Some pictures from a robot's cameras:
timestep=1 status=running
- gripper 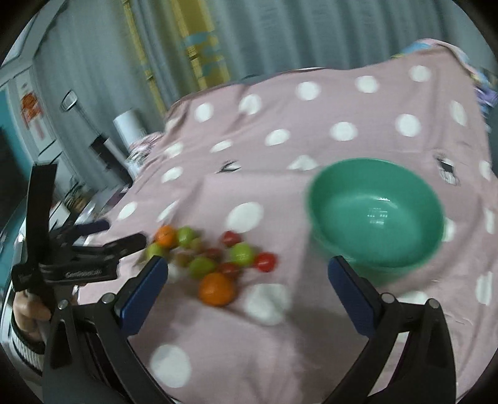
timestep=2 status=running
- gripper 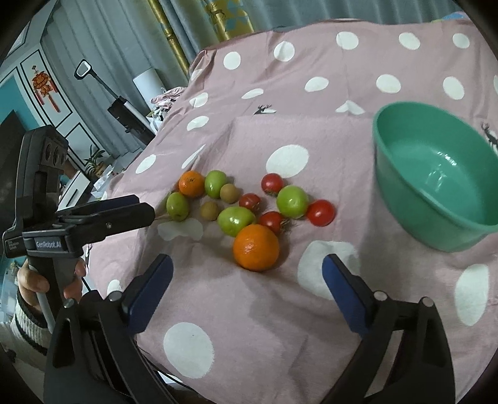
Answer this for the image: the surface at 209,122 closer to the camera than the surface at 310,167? no
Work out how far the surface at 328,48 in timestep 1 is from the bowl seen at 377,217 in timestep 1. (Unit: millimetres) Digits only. 942
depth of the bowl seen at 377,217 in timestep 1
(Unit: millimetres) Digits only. 264
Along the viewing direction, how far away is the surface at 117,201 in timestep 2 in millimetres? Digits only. 198
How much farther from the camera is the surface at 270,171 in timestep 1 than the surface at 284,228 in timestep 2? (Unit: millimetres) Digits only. 197
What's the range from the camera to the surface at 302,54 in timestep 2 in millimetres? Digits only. 431
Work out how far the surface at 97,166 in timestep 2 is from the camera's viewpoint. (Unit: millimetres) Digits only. 1736
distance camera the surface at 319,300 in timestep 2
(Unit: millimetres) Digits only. 128
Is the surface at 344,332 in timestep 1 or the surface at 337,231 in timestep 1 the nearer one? surface at 344,332 in timestep 1
